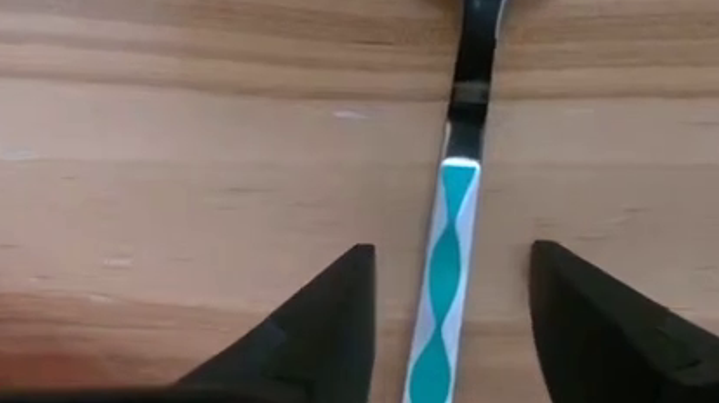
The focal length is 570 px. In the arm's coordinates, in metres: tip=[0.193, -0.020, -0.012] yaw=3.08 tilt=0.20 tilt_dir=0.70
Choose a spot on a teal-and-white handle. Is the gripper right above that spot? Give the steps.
Teal-and-white handle: at (441, 323)
Where the gripper would land: (450, 261)
Offset right in the image ~ 0.000 m
Offset up in the image ~ -0.015 m
Image right, in the arm's axes = (cos(yaw), sin(yaw)) = (cos(3.08), sin(3.08)) = (-0.998, 0.062)
Image up, in the arm's axes = (-sin(yaw), cos(yaw)) = (-0.062, -0.998)
Move = offset right * image right + offset up * image up = 0.000 * (-0.998, 0.062) + (-0.015) * (-0.062, -0.998) = (0.001, 0.015) m
Goal = tip + move = (0.193, -0.020) + (0.001, 0.015) = (0.194, -0.005) m
Distance to move = sqrt(0.001**2 + 0.015**2) = 0.015 m
Lined up (within 0.02 m)? 0.015 < 0.02, so yes
